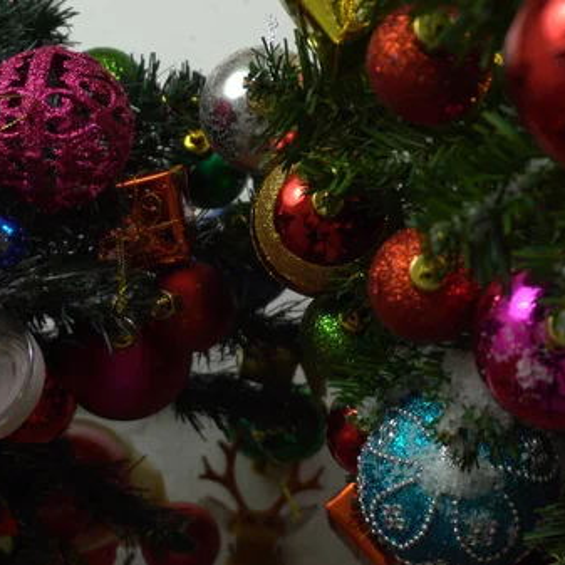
Query: In terms of distance to the camera, which is greater: the green glitter bauble at <334, 339> or the purple bauble at <549, 364>?
Result: The green glitter bauble.
Query: I'd like the distance from the camera to the spot at pixel <456, 425>.
Result: 56.6 centimetres.
Query: Give the depth of the silver bauble at <233, 113> relative to the camera.
Result: 66.6 centimetres.
Query: Looking at this photo, what's the depth of the spot at pixel <81, 109>?
Result: 60.9 centimetres.
Query: distance the spot at pixel <483, 166> and the silver bauble at <233, 113>
Result: 20.3 centimetres.
